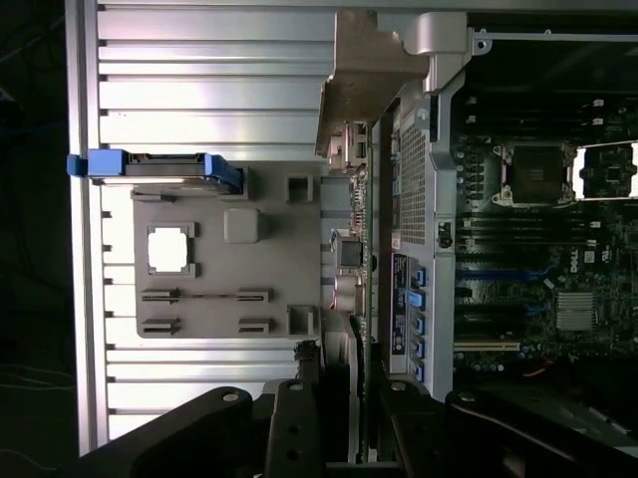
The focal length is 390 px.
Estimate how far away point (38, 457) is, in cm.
136.4
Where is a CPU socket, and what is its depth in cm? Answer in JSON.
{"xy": [534, 168], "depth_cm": 44.8}
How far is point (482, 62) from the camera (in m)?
0.34
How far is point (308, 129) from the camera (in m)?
0.46
